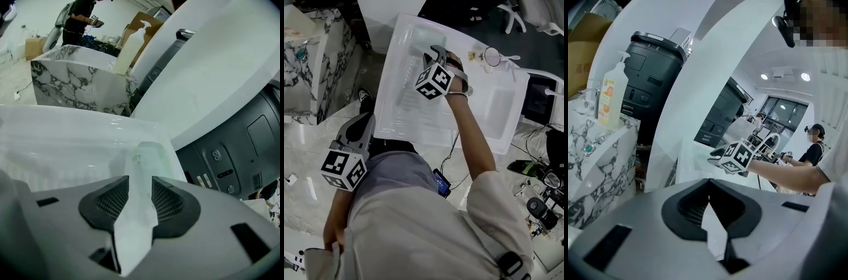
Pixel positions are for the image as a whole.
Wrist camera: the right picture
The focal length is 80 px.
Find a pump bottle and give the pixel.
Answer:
[612, 95]

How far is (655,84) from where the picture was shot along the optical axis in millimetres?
504

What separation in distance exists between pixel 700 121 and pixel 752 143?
328.3 cm

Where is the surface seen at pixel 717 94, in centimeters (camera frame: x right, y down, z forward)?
(4.8, -22.7, 37.8)

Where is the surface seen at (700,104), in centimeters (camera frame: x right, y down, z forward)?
(-3.8, -17.3, 38.4)

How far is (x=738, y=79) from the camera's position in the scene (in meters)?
4.91

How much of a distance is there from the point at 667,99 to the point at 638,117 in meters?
0.47

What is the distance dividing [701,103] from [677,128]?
17.6cm

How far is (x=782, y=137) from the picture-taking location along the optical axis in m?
4.09

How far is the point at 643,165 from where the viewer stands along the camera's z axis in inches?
25.27

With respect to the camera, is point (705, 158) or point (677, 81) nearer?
point (677, 81)

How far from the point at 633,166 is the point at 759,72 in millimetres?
7140

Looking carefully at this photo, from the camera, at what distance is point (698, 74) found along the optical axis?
0.31 m

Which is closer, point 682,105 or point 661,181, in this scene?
point 682,105

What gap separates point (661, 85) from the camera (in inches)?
20.86

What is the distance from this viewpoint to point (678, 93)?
1.092ft

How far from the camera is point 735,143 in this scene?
25.1cm
